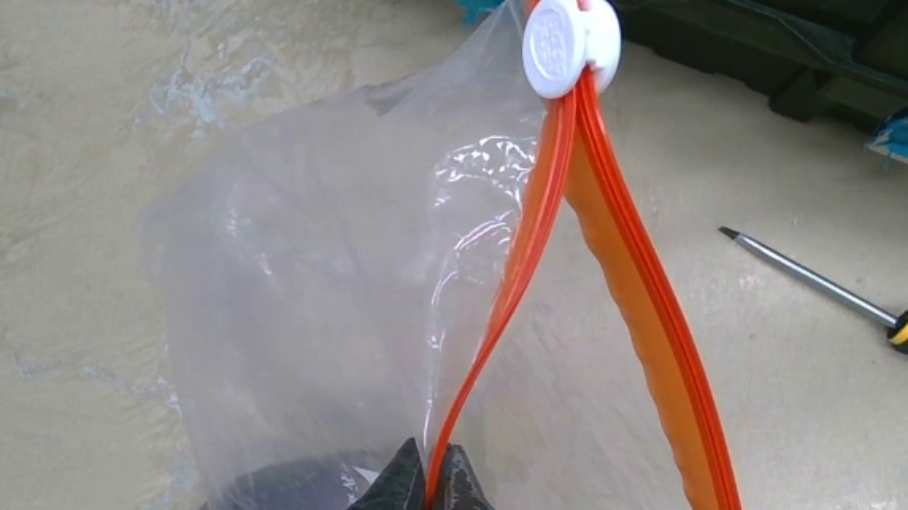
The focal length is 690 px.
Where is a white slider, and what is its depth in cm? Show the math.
Pixel: (562, 38)
Endpoints: (523, 46), (621, 46)
Span in pixels = 621 - 523 = 98 px
Real span: about 1.5 cm
Depth = focal length * real span / span in pixels = 690 * 1.5 / 98 = 10.6 cm
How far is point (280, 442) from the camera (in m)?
0.34
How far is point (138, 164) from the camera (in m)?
0.36
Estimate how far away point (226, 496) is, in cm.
34.6
